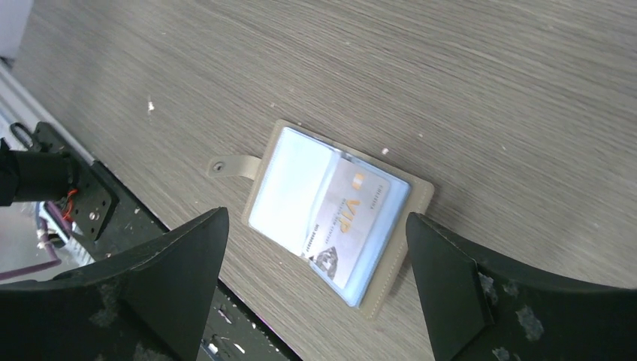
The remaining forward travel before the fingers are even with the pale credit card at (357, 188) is 7 cm.
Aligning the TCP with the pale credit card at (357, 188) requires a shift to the right.
